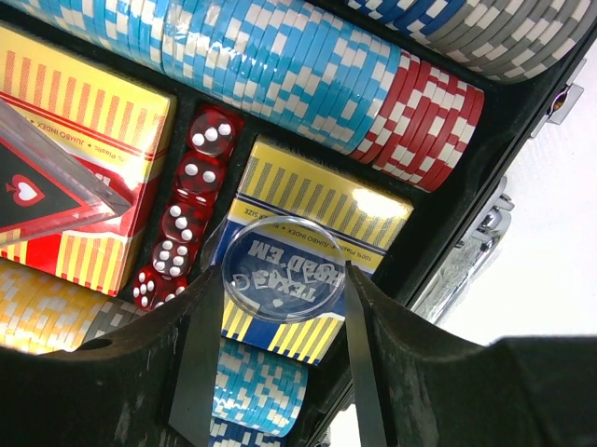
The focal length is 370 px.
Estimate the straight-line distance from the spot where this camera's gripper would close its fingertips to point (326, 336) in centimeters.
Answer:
4.0

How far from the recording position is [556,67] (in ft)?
0.363

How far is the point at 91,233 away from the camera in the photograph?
148mm

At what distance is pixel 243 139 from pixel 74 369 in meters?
0.108

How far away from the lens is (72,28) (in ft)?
0.366

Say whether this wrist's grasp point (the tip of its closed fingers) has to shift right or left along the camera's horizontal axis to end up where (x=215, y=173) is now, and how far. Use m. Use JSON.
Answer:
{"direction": "left", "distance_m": 0.028}

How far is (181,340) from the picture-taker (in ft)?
0.272

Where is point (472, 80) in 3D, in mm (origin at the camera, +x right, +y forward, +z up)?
(61, 129, 51)

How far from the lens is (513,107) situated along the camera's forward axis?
0.391 feet

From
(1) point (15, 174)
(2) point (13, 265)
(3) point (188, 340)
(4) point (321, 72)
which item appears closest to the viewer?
(3) point (188, 340)

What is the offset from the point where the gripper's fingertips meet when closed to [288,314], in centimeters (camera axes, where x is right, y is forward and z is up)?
(0.1, 0.9, -1.9)

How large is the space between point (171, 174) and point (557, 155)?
169mm

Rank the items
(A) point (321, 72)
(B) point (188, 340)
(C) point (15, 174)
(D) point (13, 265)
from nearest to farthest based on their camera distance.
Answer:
(B) point (188, 340)
(A) point (321, 72)
(C) point (15, 174)
(D) point (13, 265)

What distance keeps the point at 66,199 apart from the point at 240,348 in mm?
98

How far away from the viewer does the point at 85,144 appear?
13.3cm

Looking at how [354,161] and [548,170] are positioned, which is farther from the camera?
[548,170]

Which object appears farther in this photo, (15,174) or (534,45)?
(15,174)

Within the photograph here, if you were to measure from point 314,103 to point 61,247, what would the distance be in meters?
0.120

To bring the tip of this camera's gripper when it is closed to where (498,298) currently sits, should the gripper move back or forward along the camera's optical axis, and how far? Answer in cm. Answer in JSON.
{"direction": "forward", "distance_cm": 4.6}

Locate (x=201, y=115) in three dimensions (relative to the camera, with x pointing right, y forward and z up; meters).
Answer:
(-0.036, 0.134, 0.040)

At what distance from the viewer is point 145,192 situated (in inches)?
5.60

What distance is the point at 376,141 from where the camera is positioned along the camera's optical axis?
0.118 metres

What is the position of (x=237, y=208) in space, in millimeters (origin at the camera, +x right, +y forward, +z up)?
(-24, 140, 7)

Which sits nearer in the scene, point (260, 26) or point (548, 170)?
point (260, 26)

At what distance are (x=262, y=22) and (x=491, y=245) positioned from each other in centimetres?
14.1

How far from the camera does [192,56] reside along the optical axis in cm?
10.8

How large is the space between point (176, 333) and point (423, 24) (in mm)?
111
